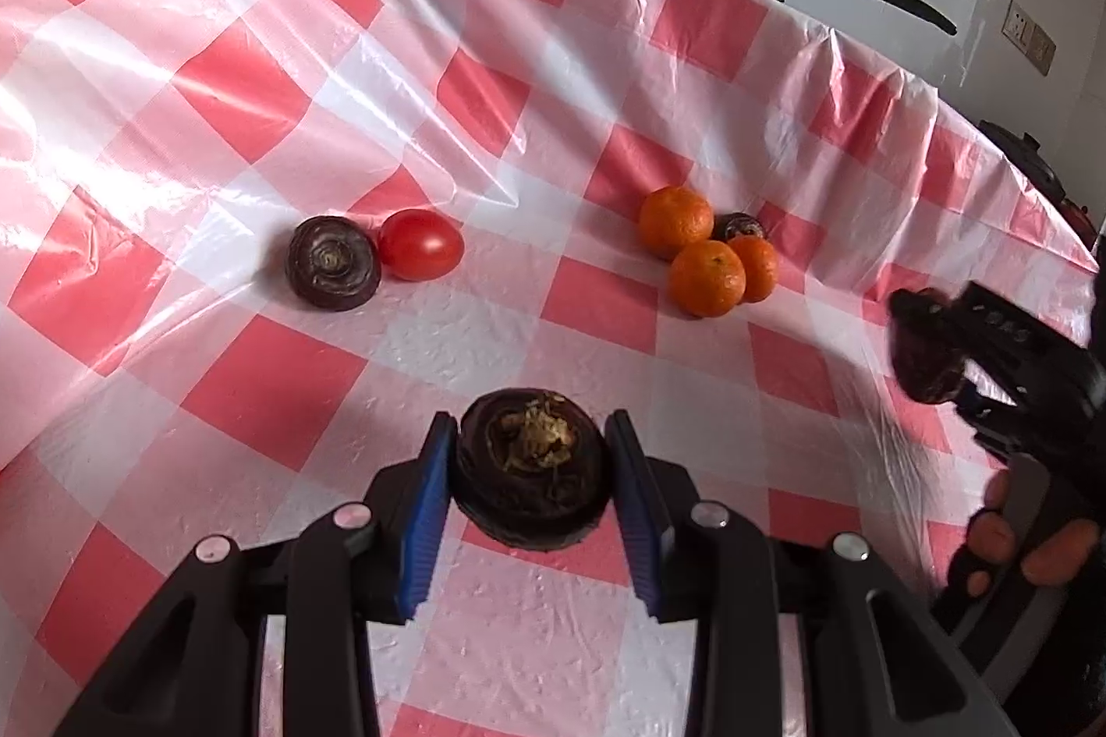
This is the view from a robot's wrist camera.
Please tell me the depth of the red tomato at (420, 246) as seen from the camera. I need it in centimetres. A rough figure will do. 21cm from the camera.
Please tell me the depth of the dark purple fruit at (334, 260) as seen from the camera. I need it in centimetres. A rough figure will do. 19cm from the camera.
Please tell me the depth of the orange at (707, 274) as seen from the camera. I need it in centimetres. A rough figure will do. 23cm from the camera.
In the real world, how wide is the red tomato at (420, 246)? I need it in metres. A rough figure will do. That'd be about 0.04m.
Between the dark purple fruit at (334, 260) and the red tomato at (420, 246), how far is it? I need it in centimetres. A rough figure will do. roughly 4cm
